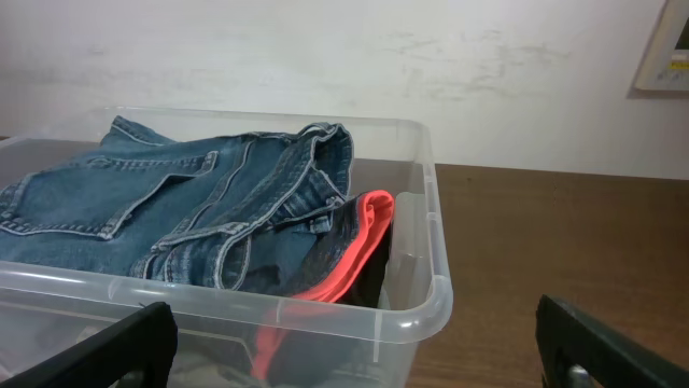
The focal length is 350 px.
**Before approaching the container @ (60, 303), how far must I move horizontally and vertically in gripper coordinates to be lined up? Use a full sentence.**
The in-plane displacement from the gripper axis to the container @ (60, 303) amounts to 13.6 centimetres left and 4.7 centimetres down.

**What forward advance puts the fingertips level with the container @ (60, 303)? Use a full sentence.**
Along the tool axis, the container @ (60, 303) sits beyond the tool tip by 5.8 centimetres.

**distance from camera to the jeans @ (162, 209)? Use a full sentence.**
Seen from the camera, the jeans @ (162, 209) lie at a depth of 25.8 centimetres.

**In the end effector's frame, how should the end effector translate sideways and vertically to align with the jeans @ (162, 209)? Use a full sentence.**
The sideways and vertical offset from the gripper's axis to the jeans @ (162, 209) is 13.4 centimetres left and 4.7 centimetres down.

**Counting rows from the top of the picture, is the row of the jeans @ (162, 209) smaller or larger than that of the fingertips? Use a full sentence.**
The row number is smaller for the jeans @ (162, 209).

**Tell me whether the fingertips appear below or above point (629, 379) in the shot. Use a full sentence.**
The fingertips appear above point (629, 379) in the shot.

